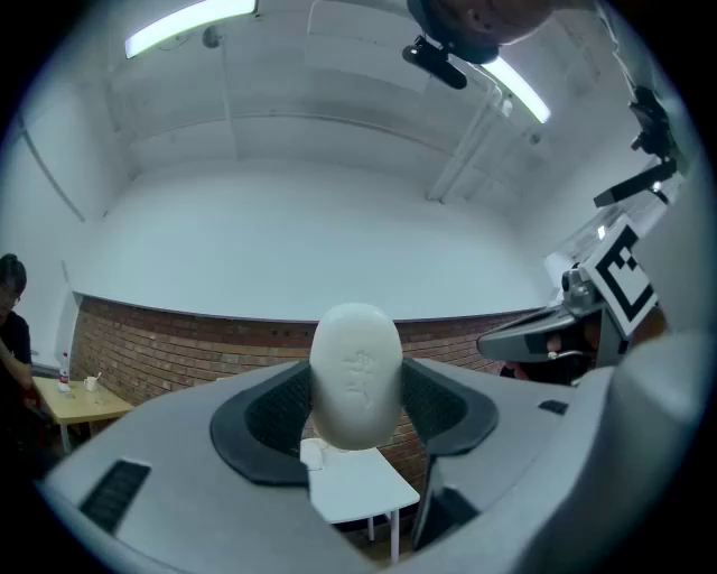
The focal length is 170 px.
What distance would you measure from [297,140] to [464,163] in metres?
1.73

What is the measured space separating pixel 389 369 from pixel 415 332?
1166mm

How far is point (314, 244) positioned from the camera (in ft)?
3.48

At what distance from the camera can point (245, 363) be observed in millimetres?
798

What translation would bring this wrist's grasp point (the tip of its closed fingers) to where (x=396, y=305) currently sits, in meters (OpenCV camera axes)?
(0.232, 0.079, 0.933)

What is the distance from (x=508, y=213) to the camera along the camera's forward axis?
7.427 feet

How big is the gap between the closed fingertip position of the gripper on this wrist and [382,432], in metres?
0.04

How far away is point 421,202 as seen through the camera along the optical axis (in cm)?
163.0

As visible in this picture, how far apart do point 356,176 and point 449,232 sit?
1091 mm

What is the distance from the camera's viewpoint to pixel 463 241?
5.127ft

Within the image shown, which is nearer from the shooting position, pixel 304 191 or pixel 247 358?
pixel 247 358

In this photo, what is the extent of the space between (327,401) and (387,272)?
107.3 centimetres

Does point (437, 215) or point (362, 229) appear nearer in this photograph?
point (362, 229)

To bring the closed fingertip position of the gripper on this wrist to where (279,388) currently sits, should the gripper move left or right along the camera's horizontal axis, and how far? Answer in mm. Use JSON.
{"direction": "left", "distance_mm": 41}

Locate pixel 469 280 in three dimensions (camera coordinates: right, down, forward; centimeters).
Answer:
(99.8, -3.3, 134.5)

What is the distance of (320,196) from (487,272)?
5.749 ft

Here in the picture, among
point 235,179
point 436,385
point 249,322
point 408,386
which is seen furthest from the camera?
point 235,179

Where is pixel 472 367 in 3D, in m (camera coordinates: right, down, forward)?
(0.936, 0.680, 1.149)

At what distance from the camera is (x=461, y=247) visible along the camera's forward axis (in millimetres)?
1505

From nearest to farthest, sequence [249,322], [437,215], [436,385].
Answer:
[436,385], [249,322], [437,215]

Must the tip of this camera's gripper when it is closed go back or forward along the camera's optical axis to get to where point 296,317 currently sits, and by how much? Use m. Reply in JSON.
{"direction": "forward", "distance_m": 0.744}

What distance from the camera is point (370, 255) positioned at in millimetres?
1148

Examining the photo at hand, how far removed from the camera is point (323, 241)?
108.9 cm

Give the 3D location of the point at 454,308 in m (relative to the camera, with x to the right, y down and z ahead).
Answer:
(0.725, 0.184, 1.164)

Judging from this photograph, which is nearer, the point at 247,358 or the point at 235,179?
the point at 247,358

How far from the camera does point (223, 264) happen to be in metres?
0.85

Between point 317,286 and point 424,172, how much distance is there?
177.5 centimetres
